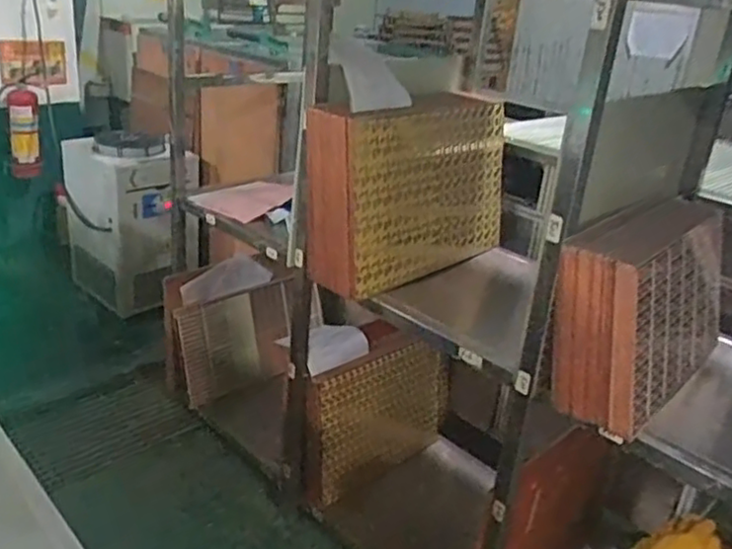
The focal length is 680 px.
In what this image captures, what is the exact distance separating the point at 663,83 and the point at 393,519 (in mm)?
1965

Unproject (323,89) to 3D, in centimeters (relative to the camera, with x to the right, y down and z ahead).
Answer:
(-9.1, -39.8, 144.0)

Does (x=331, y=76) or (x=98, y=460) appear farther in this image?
(x=98, y=460)

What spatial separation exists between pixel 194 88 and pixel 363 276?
136.5 cm

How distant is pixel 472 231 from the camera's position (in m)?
1.708

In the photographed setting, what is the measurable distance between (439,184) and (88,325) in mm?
1608

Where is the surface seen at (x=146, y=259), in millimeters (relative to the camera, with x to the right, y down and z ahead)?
(-807, -57, 2469)

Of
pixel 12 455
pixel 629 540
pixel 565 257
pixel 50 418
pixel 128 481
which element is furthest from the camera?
pixel 50 418

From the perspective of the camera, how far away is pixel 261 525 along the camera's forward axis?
1781mm

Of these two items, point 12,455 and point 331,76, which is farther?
point 331,76

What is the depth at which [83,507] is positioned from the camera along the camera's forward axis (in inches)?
77.80

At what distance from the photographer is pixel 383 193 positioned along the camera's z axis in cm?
145.5

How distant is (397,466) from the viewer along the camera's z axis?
6.079 feet

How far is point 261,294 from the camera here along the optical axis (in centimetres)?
226.3

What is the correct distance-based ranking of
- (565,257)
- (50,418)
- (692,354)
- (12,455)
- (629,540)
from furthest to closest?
(50,418) > (629,540) > (692,354) > (565,257) > (12,455)

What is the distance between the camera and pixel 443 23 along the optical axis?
2769 mm

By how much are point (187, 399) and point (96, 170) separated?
34.52 inches

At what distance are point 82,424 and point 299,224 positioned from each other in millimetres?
1178

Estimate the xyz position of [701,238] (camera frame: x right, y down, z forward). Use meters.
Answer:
(0.692, -0.075, 1.407)

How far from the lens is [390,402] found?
193.9 centimetres

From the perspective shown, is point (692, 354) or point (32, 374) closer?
point (692, 354)

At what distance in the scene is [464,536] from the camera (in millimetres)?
1755

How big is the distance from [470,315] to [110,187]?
1.365 meters
